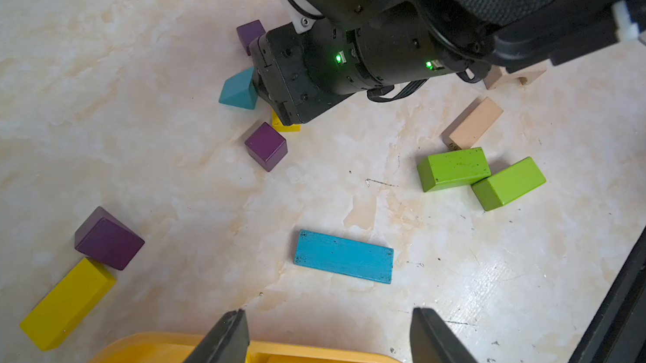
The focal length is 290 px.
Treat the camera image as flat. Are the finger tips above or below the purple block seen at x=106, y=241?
below

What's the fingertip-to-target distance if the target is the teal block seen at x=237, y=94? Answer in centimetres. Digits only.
26.7

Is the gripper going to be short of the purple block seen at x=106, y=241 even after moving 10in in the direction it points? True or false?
false

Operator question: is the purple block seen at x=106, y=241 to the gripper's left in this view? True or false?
true

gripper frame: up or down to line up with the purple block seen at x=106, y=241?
down

